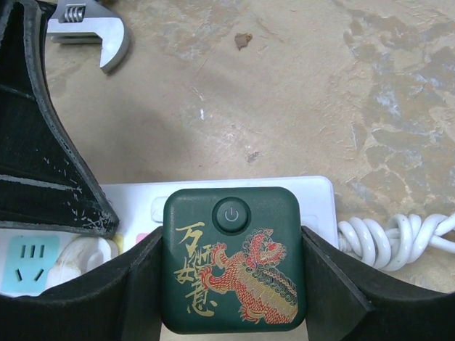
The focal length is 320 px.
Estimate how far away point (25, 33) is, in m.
0.129
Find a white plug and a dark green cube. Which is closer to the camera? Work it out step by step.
White plug: at (88, 252), depth ≈ 17.6 cm
Dark green cube: at (234, 282), depth ≈ 11.8 cm
Depths: 11.8 < 17.6
Closer to the camera: dark green cube
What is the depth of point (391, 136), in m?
0.223
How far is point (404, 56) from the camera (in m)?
0.240
